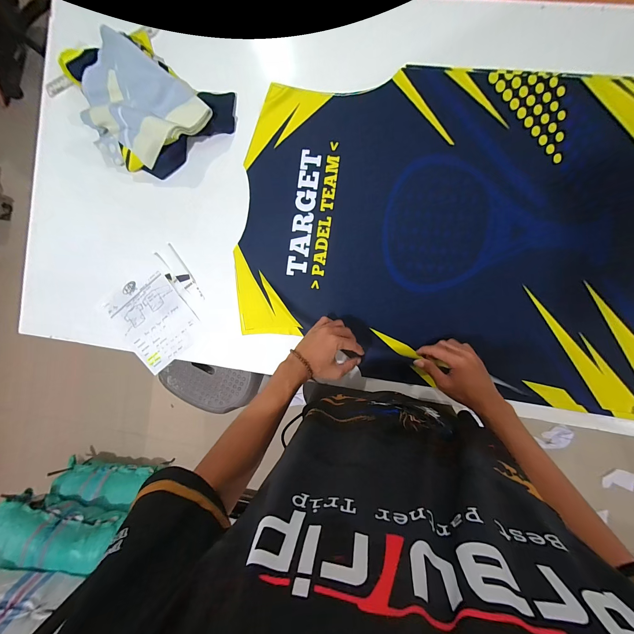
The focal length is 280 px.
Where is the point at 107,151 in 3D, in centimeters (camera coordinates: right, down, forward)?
(-42.0, -33.2, 56.5)

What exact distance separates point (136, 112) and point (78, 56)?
187 millimetres

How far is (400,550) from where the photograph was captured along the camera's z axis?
195 millimetres

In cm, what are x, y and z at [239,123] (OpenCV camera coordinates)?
(-15.8, -39.2, 57.1)

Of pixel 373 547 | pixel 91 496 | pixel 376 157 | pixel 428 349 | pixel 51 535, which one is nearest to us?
pixel 373 547

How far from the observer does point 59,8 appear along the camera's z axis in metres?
0.580

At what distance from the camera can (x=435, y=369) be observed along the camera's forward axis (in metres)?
0.484

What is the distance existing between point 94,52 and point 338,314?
72.0cm

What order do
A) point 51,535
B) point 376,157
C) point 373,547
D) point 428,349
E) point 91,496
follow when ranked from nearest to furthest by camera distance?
point 373,547 < point 428,349 < point 376,157 < point 51,535 < point 91,496

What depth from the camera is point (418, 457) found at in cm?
29.4

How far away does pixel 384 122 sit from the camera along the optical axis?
0.552 m

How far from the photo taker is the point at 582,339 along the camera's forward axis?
52.5cm

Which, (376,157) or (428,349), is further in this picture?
(376,157)

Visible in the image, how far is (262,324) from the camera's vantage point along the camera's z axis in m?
0.586

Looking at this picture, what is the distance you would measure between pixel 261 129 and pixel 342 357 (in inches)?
19.31

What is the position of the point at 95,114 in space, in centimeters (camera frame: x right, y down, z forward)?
(-43.1, -39.3, 54.7)

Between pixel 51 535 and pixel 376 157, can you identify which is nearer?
pixel 376 157

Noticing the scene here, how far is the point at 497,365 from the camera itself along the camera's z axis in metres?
0.548

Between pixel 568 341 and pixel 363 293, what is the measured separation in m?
0.392

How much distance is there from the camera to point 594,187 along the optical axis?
52.1cm

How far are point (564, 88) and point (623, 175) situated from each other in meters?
0.194

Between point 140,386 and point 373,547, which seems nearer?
point 373,547

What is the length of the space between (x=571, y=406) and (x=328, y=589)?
588mm
